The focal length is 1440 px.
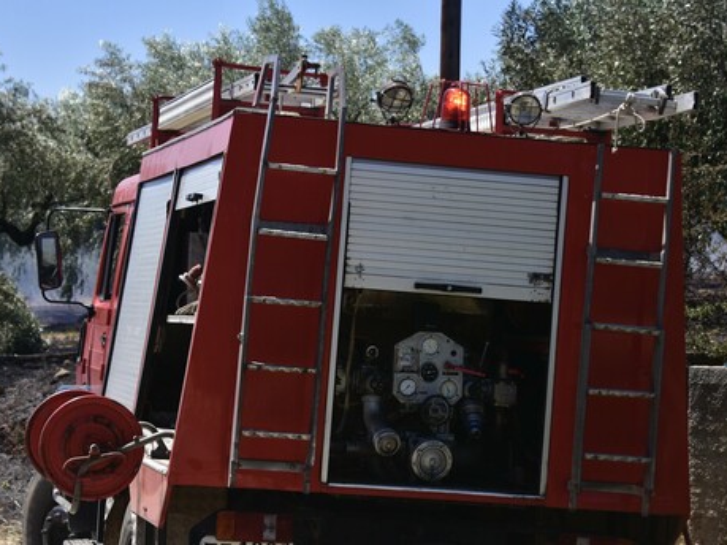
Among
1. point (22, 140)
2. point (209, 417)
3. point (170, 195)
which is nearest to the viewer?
point (209, 417)

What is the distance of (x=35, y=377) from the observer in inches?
977

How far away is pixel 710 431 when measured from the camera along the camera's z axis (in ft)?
29.9

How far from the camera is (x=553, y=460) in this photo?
7040mm

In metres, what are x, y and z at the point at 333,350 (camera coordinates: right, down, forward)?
(-0.15, 0.38, 6.94)

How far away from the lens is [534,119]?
786 centimetres

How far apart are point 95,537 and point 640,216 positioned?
4010 millimetres

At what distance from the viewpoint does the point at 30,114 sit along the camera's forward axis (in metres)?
33.2

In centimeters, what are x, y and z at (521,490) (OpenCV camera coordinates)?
(79, 108, 716)

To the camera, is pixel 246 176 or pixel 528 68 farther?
pixel 528 68

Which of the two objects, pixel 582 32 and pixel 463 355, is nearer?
pixel 463 355

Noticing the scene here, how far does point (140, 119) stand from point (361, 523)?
2453 cm

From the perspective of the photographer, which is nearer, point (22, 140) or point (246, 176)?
point (246, 176)

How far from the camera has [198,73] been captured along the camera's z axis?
107 feet

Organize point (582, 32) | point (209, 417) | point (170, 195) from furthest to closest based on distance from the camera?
point (582, 32), point (170, 195), point (209, 417)

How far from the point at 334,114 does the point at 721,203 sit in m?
10.5

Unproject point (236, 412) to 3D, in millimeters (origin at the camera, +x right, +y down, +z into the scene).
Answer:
(-602, 666, 6840)

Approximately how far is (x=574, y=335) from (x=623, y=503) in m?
0.85

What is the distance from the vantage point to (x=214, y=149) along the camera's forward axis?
735 centimetres

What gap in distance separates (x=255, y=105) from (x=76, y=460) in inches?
80.4

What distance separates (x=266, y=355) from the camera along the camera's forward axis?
6879 millimetres

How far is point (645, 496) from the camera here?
7028mm

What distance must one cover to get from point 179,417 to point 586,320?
2.03 metres
